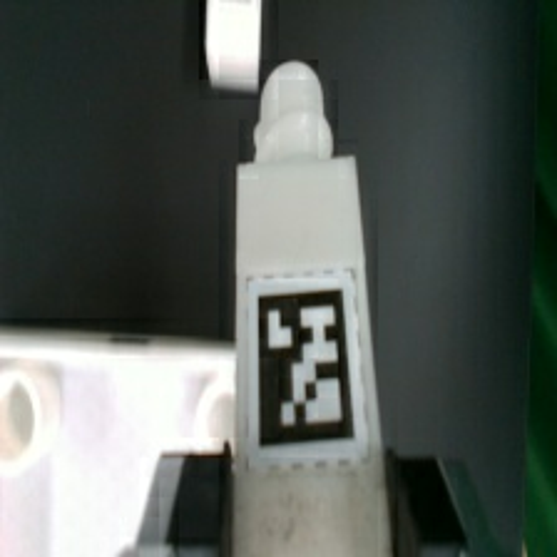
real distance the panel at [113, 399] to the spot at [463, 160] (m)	0.24
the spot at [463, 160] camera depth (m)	0.27
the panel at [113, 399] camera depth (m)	0.24
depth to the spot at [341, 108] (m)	0.26
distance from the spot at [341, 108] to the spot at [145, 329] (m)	0.15
